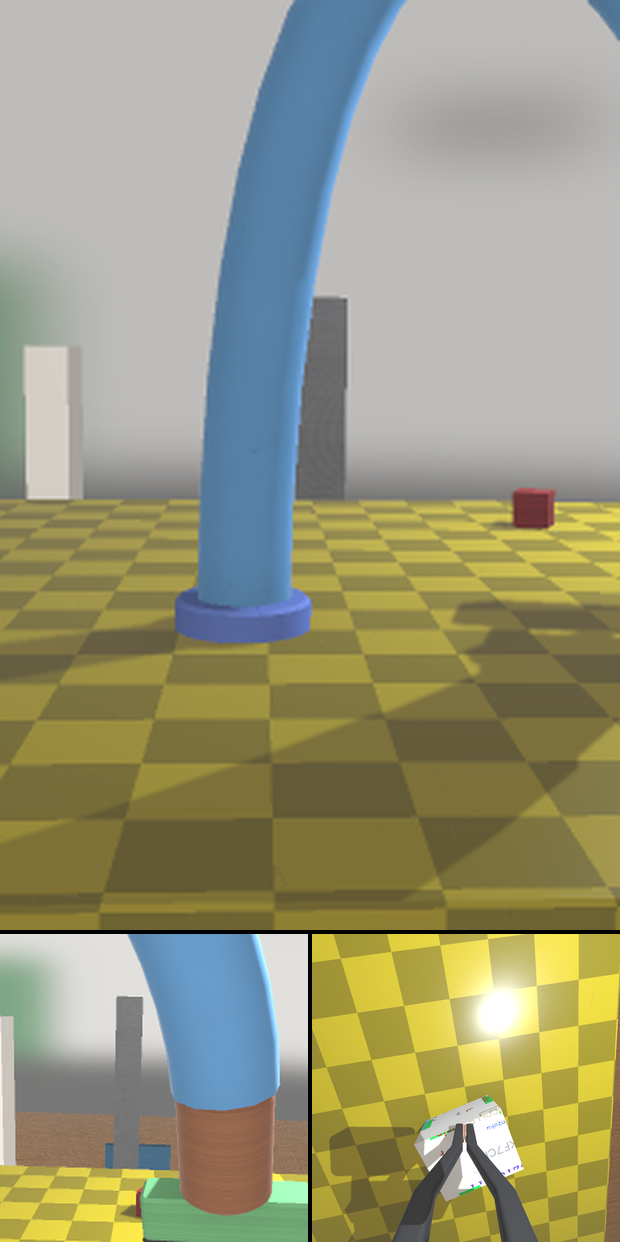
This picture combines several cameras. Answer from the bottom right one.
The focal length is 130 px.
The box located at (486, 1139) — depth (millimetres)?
I'd say 144 mm.
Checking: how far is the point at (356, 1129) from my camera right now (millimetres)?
Around 192 mm.
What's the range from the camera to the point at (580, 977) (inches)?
Looks like 6.9 in.
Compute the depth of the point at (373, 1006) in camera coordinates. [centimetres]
16.4 cm from the camera.
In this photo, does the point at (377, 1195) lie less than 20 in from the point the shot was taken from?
yes
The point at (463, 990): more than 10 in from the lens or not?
no
